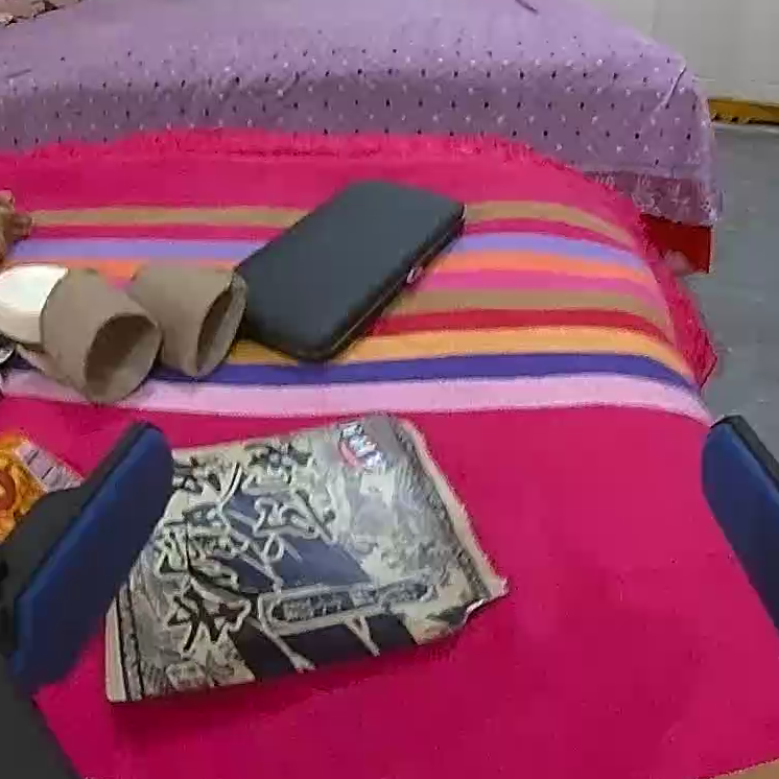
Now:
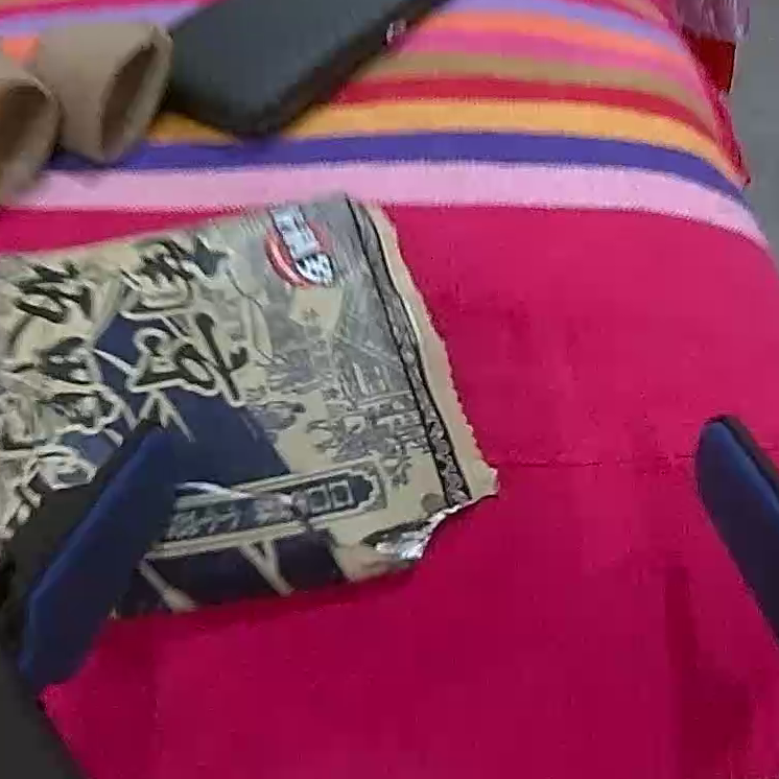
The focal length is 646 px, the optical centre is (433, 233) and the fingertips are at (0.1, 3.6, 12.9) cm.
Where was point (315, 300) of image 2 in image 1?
[376, 481]
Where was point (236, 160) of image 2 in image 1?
[300, 379]
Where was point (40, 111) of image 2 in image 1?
[145, 334]
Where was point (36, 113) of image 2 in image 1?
[141, 335]
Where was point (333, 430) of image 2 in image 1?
[399, 556]
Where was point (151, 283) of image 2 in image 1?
[261, 471]
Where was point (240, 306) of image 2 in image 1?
[326, 485]
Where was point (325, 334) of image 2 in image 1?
[386, 501]
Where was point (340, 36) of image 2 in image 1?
[372, 282]
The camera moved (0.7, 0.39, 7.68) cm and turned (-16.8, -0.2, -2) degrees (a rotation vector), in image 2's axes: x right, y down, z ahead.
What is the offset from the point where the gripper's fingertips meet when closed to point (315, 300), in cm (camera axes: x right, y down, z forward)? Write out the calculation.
Match in image 1: (376, 481)
Lens distortion: small
Without the rotation = (376, 481) rotated by (16.8, 0.2, 2) degrees = (377, 279)
Parallax in x = 377 - 315 = 62 px
Pixels from centre = 377 - 433 = -56 px
Depth = (focal length * move right - pixels from centre * move ahead) / parallax = (646 * 0.7 - (-56) * 7.68) / 62 = (452.2 - (-430.08)) / 62 = 882.28 / 62 = 14.2 cm
Right of the camera = (x - centre x) * depth / focal length = (315 - 433) * 14.2 / 646 = -2.6 cm
Down from the camera = (y - centre y) * depth / focal length = (300 - 233) * 14.2 / 646 = 1.5 cm
Offset = (right, down, depth) - fingertips = (-2.6, 1.5, 14.2) - (0.1, 3.6, 12.9) = (-2.7, -2.1, 1.3) cm
Between the fingers? no
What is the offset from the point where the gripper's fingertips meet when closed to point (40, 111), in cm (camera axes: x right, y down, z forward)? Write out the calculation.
Match in image 1: (145, 334)
Lens distortion: too large to triangulate
Depth by eye ~ 18.2 cm
Right of the camera ~ -13.0 cm
Down from the camera ~ -4.1 cm
Offset = (right, down, depth) - fingertips = (-13.0, -4.1, 18.2) - (0.1, 3.6, 12.9) = (-13.1, -7.7, 5.3) cm
Between the fingers? no
